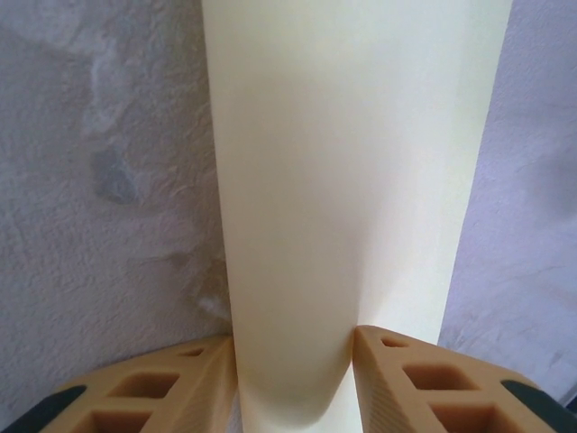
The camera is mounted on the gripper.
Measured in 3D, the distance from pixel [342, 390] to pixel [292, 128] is 0.073 meters.
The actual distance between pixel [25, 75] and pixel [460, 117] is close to 0.106 meters.
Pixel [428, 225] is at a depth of 0.115 meters.
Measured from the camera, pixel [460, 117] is 0.105 meters away.
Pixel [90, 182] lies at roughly 0.060 meters from the camera.
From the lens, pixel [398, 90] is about 0.084 meters away.
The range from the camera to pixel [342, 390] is 0.097 meters.
